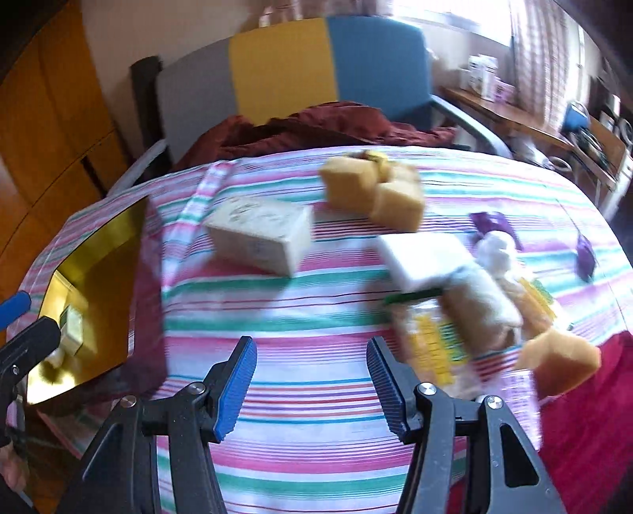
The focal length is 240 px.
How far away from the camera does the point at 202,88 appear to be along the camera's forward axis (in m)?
0.679

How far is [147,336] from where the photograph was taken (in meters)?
0.175

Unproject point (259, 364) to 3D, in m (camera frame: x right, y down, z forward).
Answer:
(-0.041, 0.071, 0.185)

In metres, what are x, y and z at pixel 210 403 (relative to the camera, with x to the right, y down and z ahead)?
(-0.034, 0.043, 0.070)

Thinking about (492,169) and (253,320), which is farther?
(492,169)

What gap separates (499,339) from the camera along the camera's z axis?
0.447 feet

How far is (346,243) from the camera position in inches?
10.07

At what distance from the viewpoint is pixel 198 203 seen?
0.354 m

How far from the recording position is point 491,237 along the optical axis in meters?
0.190

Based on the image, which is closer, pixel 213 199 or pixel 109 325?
pixel 109 325

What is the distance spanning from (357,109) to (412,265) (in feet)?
1.494

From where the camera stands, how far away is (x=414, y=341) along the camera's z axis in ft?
0.535

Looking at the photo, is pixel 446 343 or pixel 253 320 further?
pixel 253 320

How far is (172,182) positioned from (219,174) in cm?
12.1

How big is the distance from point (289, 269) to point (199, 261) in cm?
11.8

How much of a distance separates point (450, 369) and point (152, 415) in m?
0.175

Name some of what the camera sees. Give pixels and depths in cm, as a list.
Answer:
- wrapped snacks (431,342): 15.9 cm
- white box (261,233): 20.7 cm

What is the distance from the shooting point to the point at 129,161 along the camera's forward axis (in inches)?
42.02
